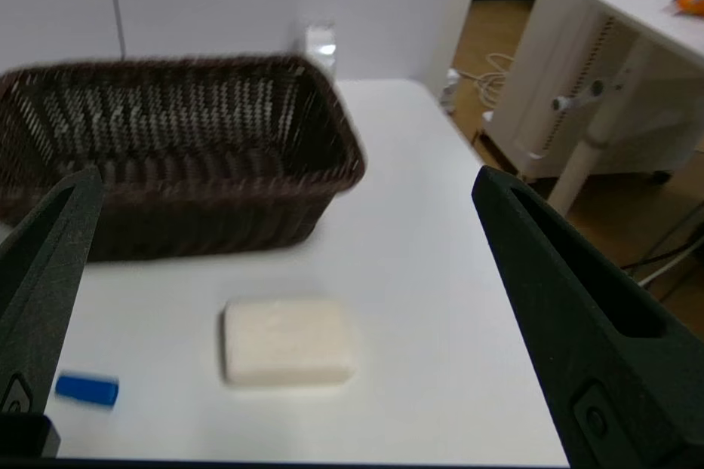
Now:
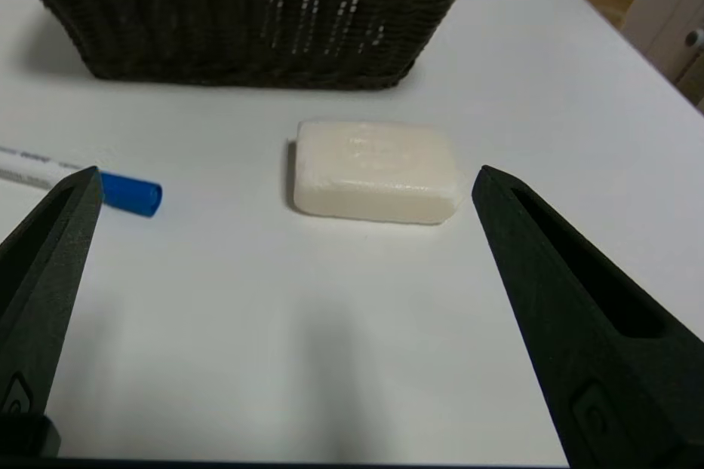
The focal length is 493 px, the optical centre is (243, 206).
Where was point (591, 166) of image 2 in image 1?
[458, 302]
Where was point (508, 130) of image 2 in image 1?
[394, 273]
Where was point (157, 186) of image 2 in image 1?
[114, 383]
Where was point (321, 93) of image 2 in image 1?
[242, 255]
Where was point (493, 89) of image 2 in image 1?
[382, 231]
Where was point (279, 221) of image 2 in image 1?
[217, 395]
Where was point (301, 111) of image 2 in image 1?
[227, 277]
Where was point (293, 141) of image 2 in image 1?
[222, 314]
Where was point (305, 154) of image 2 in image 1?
[233, 340]
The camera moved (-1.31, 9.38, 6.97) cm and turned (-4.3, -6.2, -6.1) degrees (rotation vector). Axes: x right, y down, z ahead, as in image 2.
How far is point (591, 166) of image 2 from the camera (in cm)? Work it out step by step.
Match in image 1: (458, 302)
Lens distortion: small
Without the rotation = (458, 302) rotated by (4.3, 6.2, 6.1) degrees = (511, 294)
Disparity in y = 294 − 166 = 128 px
Pixels from centre = 294 − 206 = 88 px
Depth = (focal length × move down − pixels from centre × move ahead) ÷ disparity = (493 × 9.38 − 88 × 6.97) ÷ 128 = (4624.34 − 613.36) ÷ 128 = 4010.98 ÷ 128 = 31.3 cm
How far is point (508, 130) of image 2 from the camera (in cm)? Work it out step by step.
Match in image 1: (394, 273)
Lens distortion: small
Without the rotation = (394, 273) rotated by (4.3, 6.2, 6.1) degrees = (446, 257)
Disparity in y = 257 − 130 = 127 px
Pixels from centre = 257 − 206 = 51 px
Depth = (focal length × move down − pixels from centre × move ahead) ÷ disparity = (493 × 9.38 − 51 × 6.97) ÷ 127 = (4624.34 − 355.47) ÷ 127 = 4268.87 ÷ 127 = 33.6 cm
